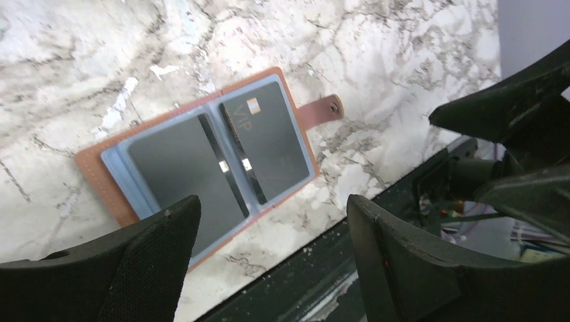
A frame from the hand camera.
> Is the dark grey credit card at column 256, row 114 situated within 17 cm of the tips of the gripper's fingers, straight-line?
A. No B. Yes
B.
> As seen in the frame, on which horizontal side of the card holder at column 222, row 151 are the fingertips?
A. right B. left
A.
